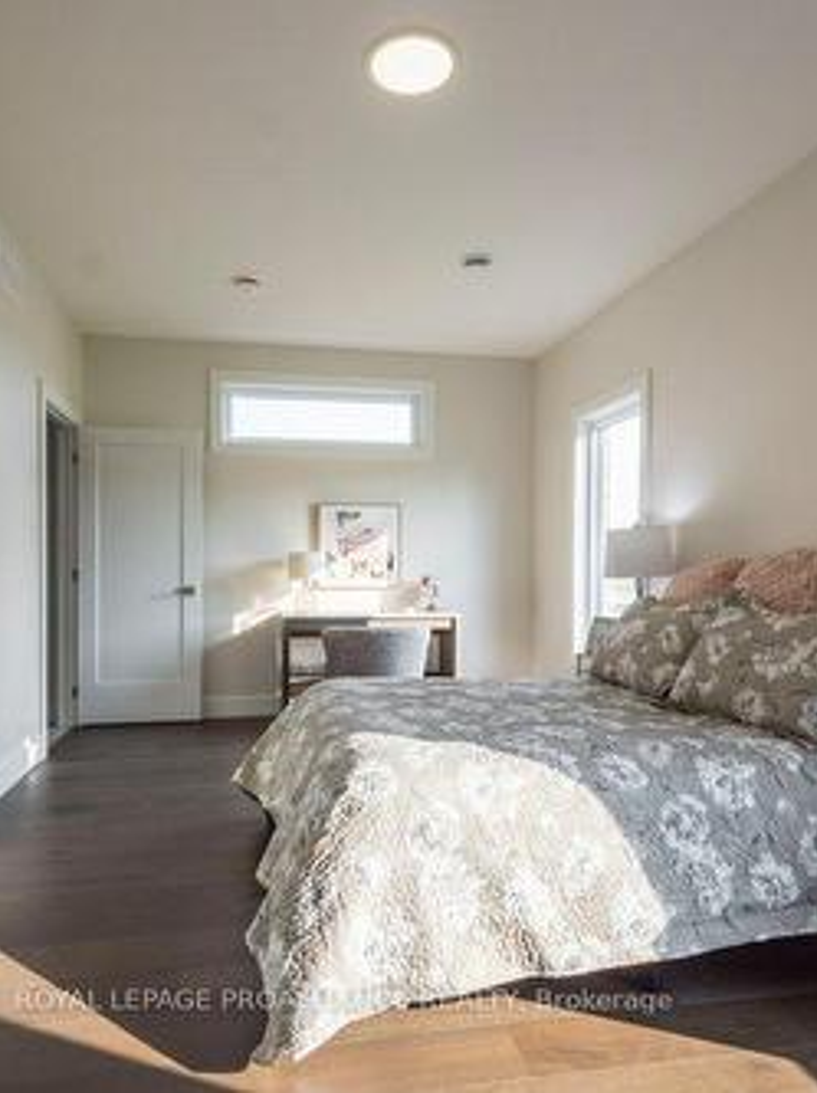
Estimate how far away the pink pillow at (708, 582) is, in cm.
301.0
